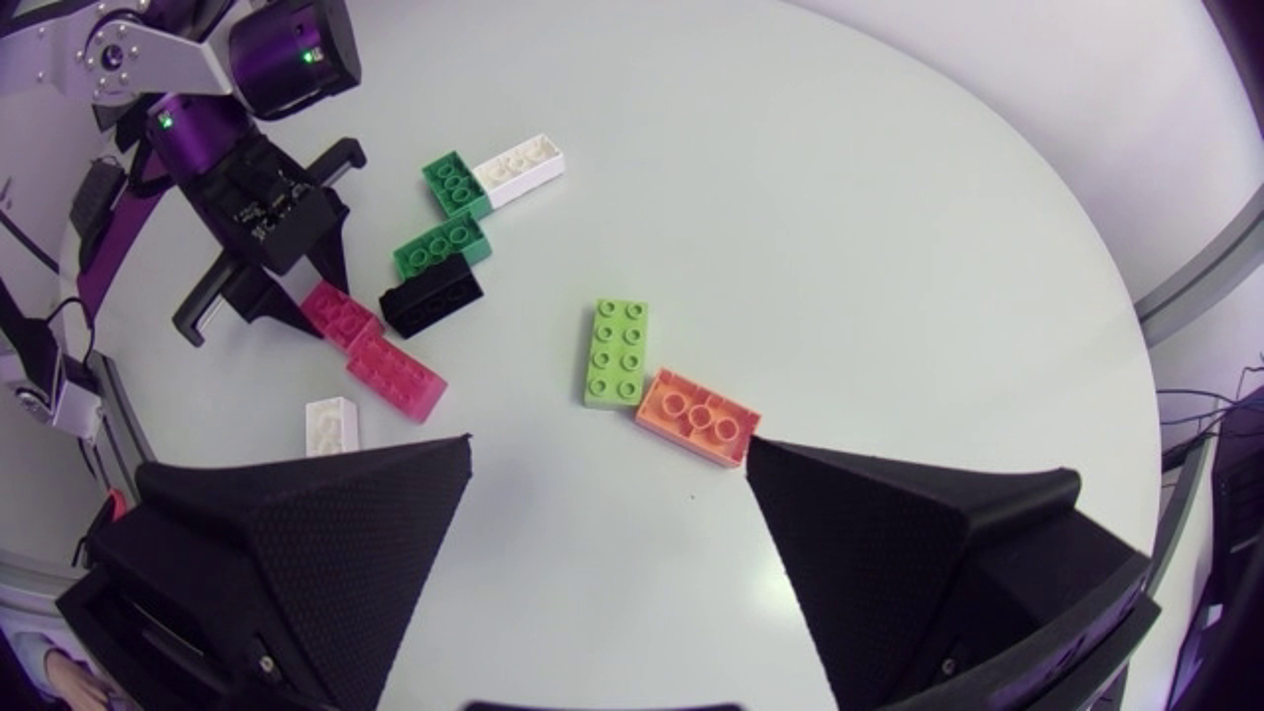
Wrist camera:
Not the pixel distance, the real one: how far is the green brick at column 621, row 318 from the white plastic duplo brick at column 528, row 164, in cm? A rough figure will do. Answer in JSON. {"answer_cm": 15}
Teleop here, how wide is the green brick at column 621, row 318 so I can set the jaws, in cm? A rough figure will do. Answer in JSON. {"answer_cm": 3}
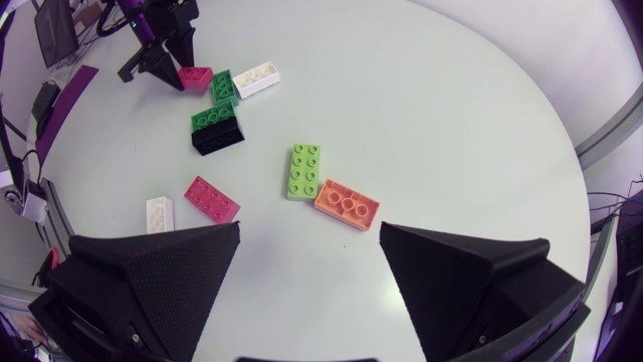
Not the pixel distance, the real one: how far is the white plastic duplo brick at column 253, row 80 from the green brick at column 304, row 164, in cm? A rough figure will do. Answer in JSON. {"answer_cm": 16}
